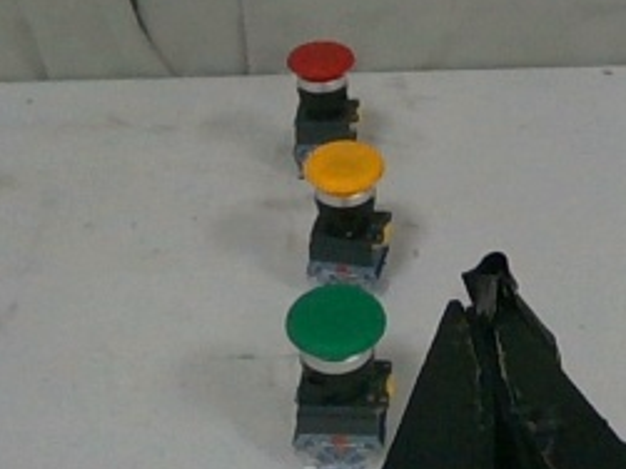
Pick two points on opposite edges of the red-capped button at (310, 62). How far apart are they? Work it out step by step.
Actual size ≈ 3.7 cm
Opposite edges: (288, 62), (352, 62)
Apparent size = 352 - 288 = 64 px
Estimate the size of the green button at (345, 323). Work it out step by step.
Actual size ≈ 3.7 cm
Opposite edges: (288, 323), (385, 323)
Apparent size = 385 - 288 = 97 px
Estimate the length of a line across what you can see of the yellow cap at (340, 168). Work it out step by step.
Actual size ≈ 3.7 cm
Opposite edges: (305, 168), (382, 168)
Apparent size = 382 - 305 = 77 px
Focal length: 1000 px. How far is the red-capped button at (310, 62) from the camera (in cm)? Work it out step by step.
Depth = focal length * actual size / apparent size = 1000 * 3.7 / 64 = 57.8 cm
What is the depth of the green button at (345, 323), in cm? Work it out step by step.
Depth = focal length * actual size / apparent size = 1000 * 3.7 / 97 = 38.1 cm
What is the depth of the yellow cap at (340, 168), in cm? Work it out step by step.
Depth = focal length * actual size / apparent size = 1000 * 3.7 / 77 = 48.1 cm
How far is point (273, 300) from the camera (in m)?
0.504
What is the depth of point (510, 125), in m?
0.638
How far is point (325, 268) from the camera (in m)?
0.496
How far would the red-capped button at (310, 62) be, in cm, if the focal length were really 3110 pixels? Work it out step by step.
Depth = focal length * actual size / apparent size = 3110 * 3.7 / 64 = 179.8 cm
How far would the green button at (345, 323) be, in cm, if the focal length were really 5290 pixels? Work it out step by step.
Depth = focal length * actual size / apparent size = 5290 * 3.7 / 97 = 201.8 cm
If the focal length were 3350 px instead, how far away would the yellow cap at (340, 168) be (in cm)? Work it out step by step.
Depth = focal length * actual size / apparent size = 3350 * 3.7 / 77 = 161.0 cm
